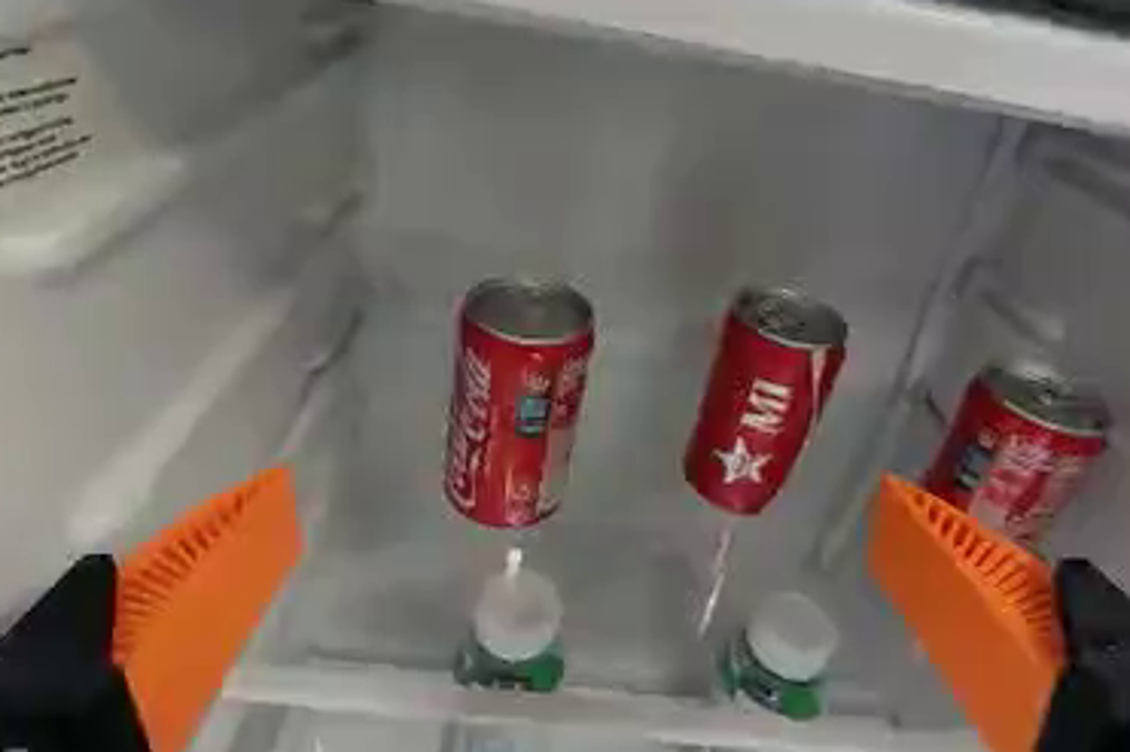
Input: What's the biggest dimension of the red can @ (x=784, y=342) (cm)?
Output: around 10.9 cm
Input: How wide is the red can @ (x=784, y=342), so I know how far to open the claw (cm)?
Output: around 5.1 cm
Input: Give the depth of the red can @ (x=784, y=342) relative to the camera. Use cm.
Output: around 32.0 cm
